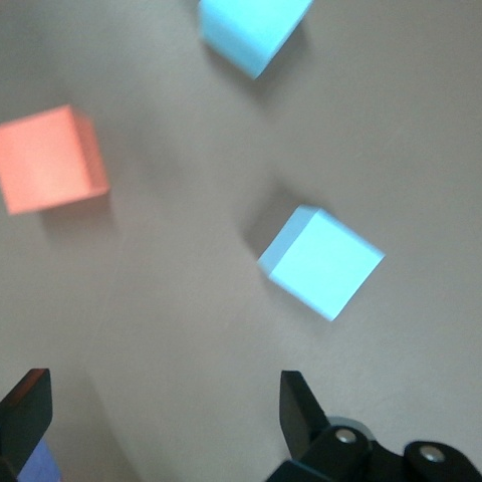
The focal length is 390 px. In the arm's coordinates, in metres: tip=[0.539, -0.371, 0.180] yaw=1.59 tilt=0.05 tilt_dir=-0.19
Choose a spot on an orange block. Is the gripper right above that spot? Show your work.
Orange block: pixel (46, 157)
Spot straight below the gripper: (180, 287)
Gap right in the picture ≈ -0.090 m
Gap up in the picture ≈ 0.110 m
Picture right, in the arm's axes = (cos(yaw), sin(yaw)) = (cos(1.59), sin(1.59)) = (-0.019, 1.000)
Picture up, in the arm's axes = (-sin(yaw), cos(yaw)) = (-1.000, -0.019)
Move = gap right * picture right + gap up * picture up = -0.090 * (-0.019, 1.000) + 0.110 * (-1.000, -0.019) = (-0.108, -0.092) m
New position = tip + move = (0.539, -0.371) + (-0.108, -0.092) = (0.431, -0.463) m
Length of the move = sqrt((-0.108)^2 + (-0.092)^2) = 0.142 m
Lined up (within 0.02 m)? 0.142 >= 0.02, so no
